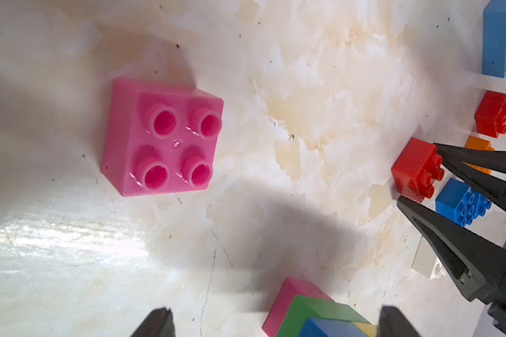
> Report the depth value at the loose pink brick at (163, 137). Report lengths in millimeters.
approximately 107 millimeters
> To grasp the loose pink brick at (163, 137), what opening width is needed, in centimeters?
approximately 3.6 centimeters
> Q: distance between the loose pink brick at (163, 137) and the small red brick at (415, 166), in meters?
approximately 0.210 meters
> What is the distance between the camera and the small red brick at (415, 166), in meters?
approximately 0.263 meters
